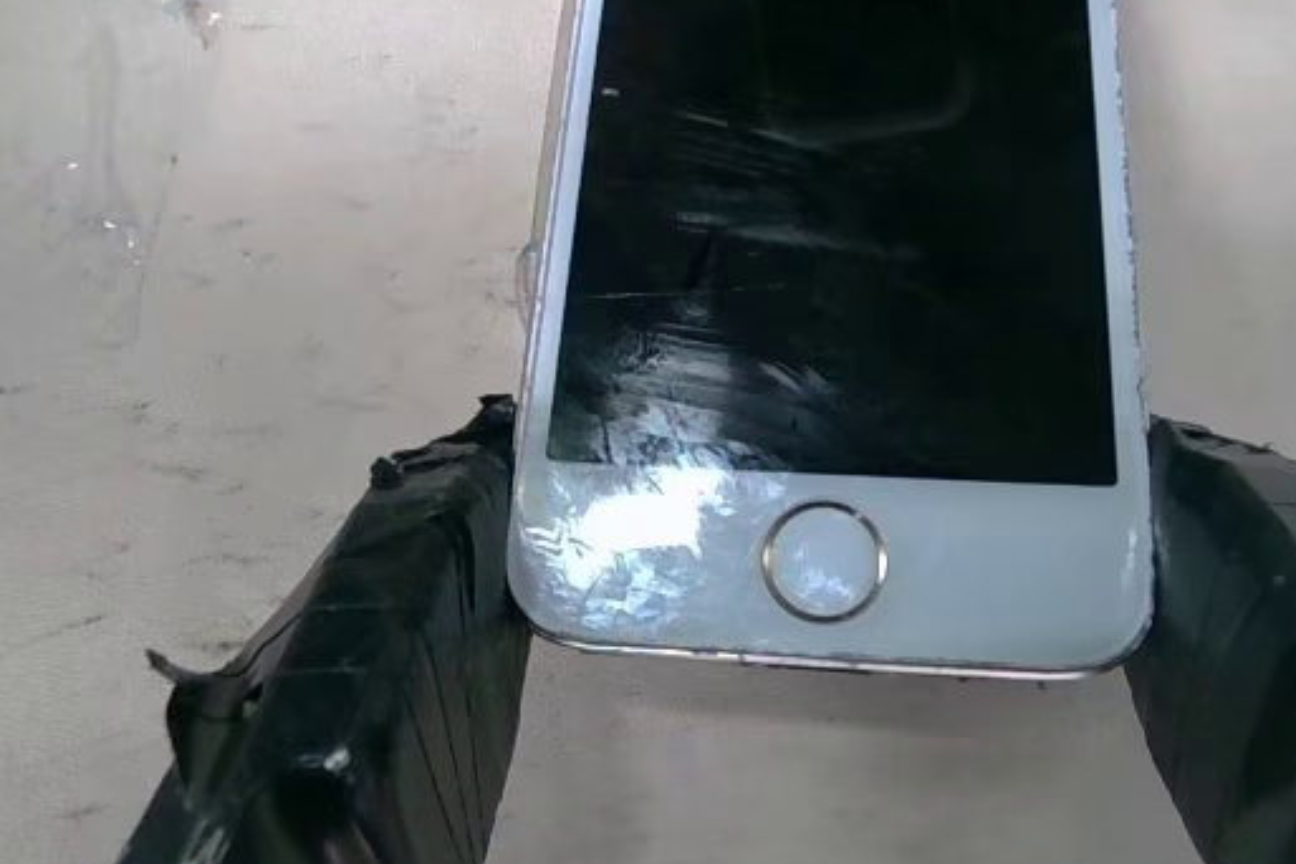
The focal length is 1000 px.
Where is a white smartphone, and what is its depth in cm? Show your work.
Pixel: (832, 405)
Edge pixels: (539, 222), (1128, 222)
Apparent size = 1128 - 539 = 589 px
Physical size ≈ 5.5 cm
Depth = focal length · physical size / apparent size = 1000 · 5.5 / 589 = 9.3 cm
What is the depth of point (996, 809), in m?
0.097
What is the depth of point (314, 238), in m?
0.117
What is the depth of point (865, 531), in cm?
8.3
